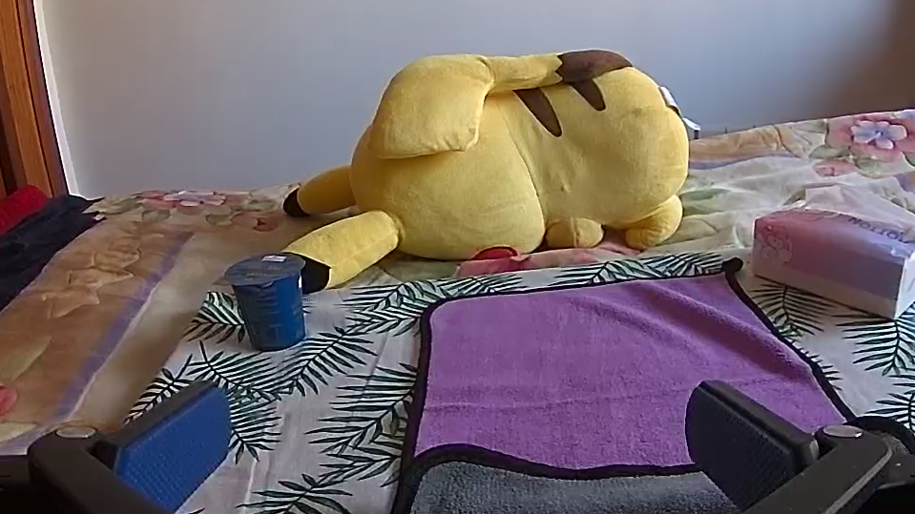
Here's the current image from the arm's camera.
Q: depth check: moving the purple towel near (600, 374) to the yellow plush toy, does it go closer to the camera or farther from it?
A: farther
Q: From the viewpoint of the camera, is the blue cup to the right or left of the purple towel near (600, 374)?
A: left
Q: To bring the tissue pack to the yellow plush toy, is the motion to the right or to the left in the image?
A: left
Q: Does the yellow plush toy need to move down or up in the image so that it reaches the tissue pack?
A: down
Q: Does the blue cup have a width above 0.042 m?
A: yes
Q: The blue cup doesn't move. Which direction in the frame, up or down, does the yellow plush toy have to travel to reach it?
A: down
